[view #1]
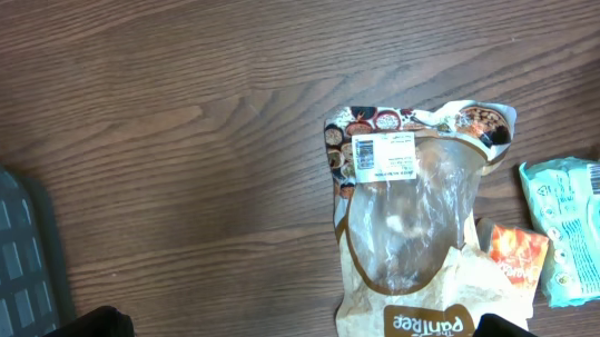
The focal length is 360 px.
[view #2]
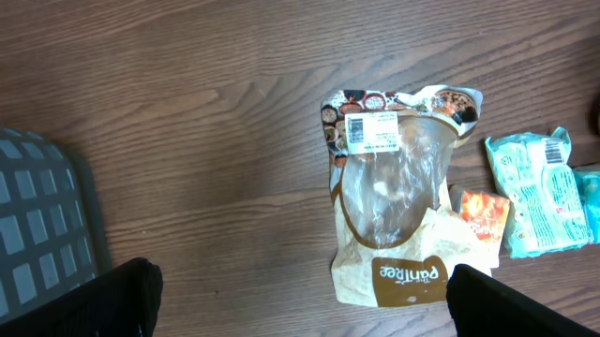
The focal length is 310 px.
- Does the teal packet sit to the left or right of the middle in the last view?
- Right.
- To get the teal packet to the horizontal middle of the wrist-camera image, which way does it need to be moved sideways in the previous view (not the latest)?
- Left.
